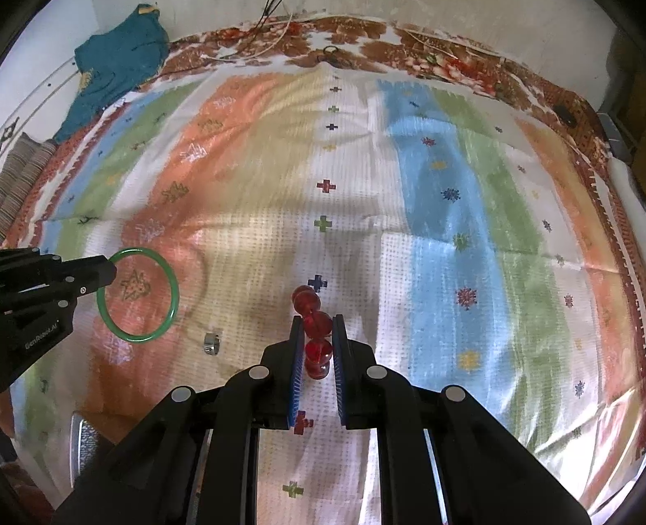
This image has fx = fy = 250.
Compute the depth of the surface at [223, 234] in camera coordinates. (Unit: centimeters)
About 23.4 cm

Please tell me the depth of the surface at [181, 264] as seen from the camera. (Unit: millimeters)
About 225 mm

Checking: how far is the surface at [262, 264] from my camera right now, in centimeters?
About 22.4 cm

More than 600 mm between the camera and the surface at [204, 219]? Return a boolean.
False

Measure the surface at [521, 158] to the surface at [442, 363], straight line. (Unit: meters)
About 0.395 m

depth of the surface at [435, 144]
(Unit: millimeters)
About 307 mm

